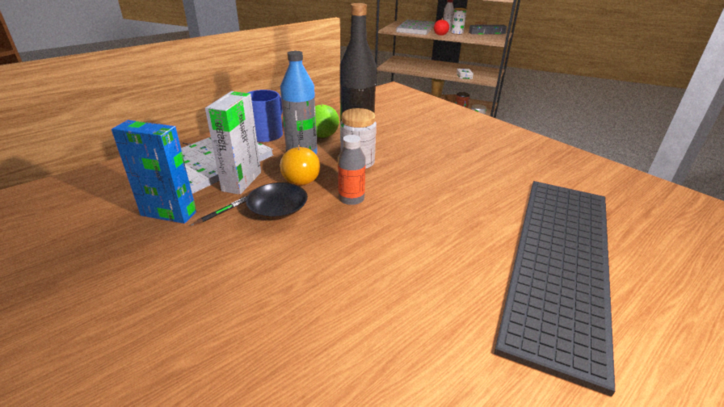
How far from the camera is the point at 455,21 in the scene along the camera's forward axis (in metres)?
2.216

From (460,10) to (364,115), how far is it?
5.429ft

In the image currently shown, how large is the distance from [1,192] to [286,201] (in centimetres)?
53.6

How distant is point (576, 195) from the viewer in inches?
30.77

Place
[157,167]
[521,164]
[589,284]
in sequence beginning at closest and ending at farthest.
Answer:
[589,284]
[157,167]
[521,164]

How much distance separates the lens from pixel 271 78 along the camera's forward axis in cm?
139.7

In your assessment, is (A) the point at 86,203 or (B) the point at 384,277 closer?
(B) the point at 384,277

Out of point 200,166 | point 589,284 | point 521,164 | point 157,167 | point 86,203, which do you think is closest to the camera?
point 589,284

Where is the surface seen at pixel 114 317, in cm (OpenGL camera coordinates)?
(-32.3, -14.9, -54.7)

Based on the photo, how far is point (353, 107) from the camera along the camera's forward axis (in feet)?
2.879

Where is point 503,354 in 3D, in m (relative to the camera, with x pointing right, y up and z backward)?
(0.170, -0.182, -0.504)

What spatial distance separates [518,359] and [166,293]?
470 mm

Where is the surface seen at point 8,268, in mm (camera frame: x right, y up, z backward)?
(-521, -96, -618)

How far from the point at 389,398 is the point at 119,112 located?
1070 mm

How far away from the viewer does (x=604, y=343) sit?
0.507 meters

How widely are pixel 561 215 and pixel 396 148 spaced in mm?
388

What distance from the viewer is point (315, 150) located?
92.7 cm

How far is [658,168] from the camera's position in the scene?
6.154 ft

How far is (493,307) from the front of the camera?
1.884 feet

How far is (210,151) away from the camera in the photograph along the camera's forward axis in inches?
35.60

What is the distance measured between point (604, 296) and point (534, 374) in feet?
0.565

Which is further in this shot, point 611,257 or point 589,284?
point 611,257
